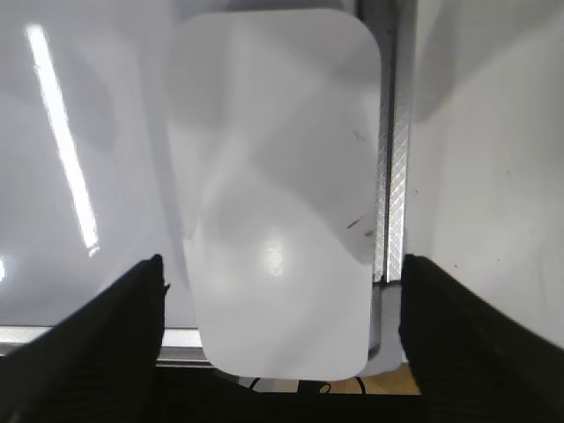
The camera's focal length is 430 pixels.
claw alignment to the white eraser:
Left 0.0 centimeters, then up 2.0 centimeters.
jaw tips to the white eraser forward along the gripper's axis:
1.7 centimeters.
